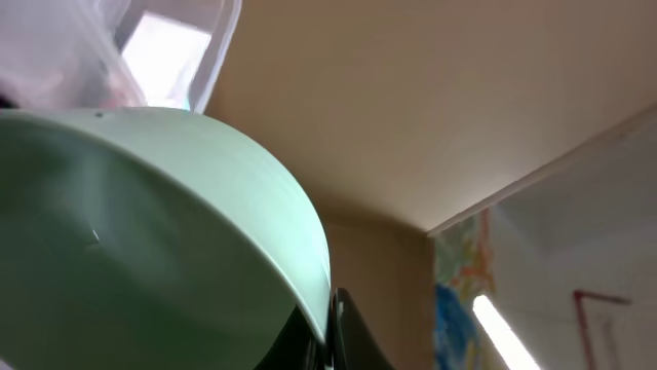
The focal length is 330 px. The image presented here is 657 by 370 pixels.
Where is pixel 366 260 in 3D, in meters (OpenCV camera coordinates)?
(0.112, 0.227, 1.019)

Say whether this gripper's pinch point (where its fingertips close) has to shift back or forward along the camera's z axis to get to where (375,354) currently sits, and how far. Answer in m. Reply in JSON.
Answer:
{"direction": "back", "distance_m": 0.037}

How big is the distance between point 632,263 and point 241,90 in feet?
4.493

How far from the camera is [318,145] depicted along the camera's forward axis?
0.811 m

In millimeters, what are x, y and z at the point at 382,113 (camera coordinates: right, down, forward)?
(105, -145, 669)

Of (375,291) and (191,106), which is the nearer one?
(191,106)

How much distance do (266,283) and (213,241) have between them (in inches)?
0.98

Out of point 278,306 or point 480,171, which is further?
point 480,171

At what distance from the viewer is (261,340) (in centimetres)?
12.8

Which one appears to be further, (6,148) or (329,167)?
(329,167)

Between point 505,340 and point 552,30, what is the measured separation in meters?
0.846

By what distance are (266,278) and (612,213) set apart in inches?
54.71

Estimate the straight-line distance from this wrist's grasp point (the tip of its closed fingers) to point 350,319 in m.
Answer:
0.025

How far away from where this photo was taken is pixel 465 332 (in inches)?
37.63

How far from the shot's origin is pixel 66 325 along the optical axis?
0.113 meters

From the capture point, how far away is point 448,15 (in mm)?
463

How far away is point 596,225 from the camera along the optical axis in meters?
1.167

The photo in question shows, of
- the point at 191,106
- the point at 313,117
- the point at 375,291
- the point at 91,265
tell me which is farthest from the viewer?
the point at 375,291

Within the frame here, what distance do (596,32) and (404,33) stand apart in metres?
0.253

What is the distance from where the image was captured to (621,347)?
1046mm

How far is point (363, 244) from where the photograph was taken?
1045mm

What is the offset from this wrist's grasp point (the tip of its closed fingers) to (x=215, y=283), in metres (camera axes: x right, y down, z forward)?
(-0.044, 0.004, 0.033)

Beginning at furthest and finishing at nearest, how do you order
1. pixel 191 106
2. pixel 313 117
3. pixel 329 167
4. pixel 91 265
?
1. pixel 329 167
2. pixel 313 117
3. pixel 191 106
4. pixel 91 265

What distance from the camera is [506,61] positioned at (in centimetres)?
50.9

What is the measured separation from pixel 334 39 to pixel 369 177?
427 mm

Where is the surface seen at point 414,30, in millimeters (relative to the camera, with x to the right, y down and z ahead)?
(125, -232, 493)

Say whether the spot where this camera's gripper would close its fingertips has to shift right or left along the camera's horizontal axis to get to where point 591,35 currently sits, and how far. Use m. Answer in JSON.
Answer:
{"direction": "right", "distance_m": 0.356}
